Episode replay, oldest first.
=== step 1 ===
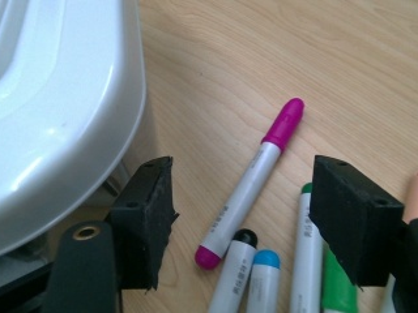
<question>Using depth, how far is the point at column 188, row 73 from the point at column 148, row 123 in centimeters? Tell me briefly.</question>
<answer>approx 6.3 centimeters</answer>
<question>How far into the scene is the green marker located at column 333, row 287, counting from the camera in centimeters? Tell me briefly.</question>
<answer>Roughly 14.2 centimeters.</answer>
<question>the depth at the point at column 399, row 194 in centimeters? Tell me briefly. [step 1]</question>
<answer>17.6 centimeters.</answer>
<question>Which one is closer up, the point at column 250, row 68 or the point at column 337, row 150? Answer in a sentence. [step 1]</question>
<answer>The point at column 337, row 150 is in front.</answer>
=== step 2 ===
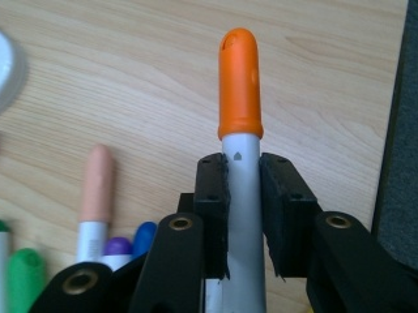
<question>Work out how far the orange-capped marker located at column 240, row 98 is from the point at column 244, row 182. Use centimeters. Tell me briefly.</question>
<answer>Close to 3.6 centimeters.</answer>
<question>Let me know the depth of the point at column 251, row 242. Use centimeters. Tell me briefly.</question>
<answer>9.0 centimeters.</answer>
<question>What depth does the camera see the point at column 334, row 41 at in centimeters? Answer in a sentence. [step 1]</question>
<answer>The depth is 25.6 centimeters.</answer>
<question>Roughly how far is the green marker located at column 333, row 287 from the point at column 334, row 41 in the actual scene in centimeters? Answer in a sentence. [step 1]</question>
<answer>It's about 21.4 centimeters.</answer>
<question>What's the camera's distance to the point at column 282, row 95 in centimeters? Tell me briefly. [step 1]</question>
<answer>23.0 centimeters or so.</answer>
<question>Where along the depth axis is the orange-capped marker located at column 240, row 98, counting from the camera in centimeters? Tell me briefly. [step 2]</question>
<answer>Maybe 11.5 centimeters.</answer>
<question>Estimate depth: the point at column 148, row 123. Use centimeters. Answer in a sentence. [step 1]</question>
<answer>I'd estimate 22.3 centimeters.</answer>
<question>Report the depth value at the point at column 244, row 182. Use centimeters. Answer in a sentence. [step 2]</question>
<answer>Its depth is about 9.9 centimeters.</answer>
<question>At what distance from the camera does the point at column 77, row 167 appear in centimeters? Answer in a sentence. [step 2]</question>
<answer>The point at column 77, row 167 sits about 18.4 centimeters away.</answer>
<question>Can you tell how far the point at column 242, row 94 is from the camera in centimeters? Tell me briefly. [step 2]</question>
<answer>Depth: 11.5 centimeters.</answer>
